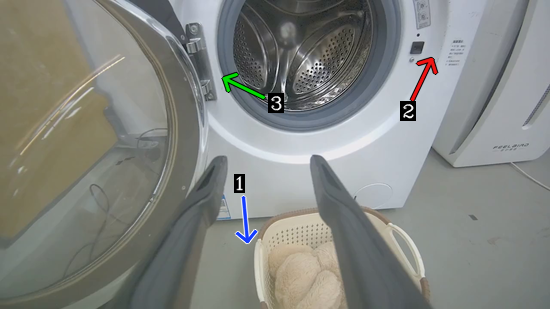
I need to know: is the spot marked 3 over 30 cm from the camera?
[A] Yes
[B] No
[A]
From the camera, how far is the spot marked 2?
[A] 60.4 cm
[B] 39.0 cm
[B]
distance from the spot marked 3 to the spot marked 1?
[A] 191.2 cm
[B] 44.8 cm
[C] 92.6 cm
[B]
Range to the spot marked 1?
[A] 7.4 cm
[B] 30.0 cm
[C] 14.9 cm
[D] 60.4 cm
[D]
